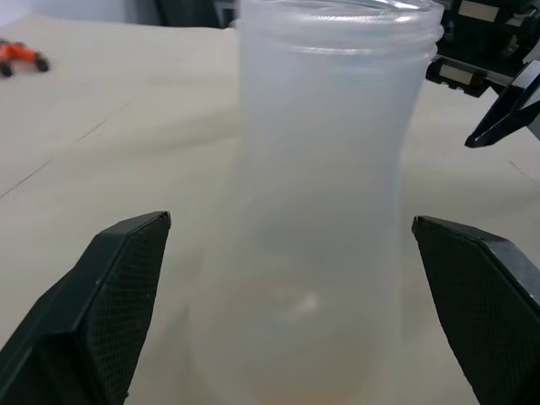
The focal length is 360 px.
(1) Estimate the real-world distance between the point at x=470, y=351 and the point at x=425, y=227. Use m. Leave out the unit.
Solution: 0.034
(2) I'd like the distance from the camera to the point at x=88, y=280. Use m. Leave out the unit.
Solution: 0.062
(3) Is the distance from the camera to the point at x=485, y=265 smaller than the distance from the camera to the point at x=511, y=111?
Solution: Yep
